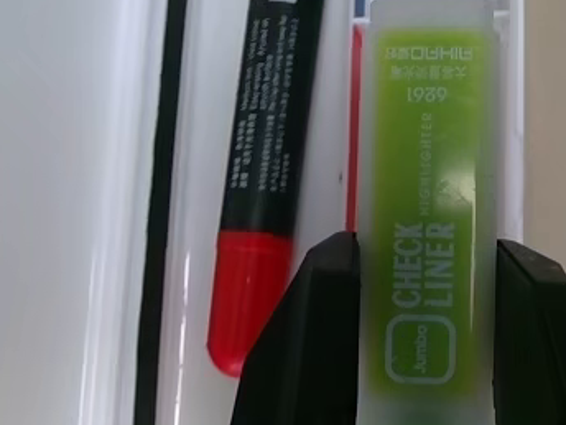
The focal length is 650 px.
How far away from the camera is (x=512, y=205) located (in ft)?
0.455

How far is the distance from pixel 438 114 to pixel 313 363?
2.10 inches

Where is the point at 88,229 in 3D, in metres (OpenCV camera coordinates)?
(-0.043, 0.004, 0.154)

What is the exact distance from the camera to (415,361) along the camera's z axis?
107mm

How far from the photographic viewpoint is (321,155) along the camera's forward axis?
154 mm

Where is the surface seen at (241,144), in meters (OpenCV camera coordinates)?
(-0.009, -0.015, 0.149)

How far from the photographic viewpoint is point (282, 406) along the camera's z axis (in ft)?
0.245

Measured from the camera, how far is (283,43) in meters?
0.150

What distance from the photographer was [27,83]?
14.5 cm

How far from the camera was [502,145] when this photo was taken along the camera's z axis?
5.51 inches

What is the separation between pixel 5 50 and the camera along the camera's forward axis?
0.143m

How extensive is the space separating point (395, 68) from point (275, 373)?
61 mm

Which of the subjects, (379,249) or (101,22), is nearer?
(379,249)

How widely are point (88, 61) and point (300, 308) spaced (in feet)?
0.309

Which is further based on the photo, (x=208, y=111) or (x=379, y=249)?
(x=208, y=111)

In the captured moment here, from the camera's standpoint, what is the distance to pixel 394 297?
0.359 feet

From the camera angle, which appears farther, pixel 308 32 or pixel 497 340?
pixel 308 32

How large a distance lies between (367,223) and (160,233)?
0.208ft

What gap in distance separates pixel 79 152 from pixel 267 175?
0.043 meters

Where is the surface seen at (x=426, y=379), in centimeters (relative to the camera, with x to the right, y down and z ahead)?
(2.4, 2.8, 10.6)

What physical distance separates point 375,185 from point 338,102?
0.152ft
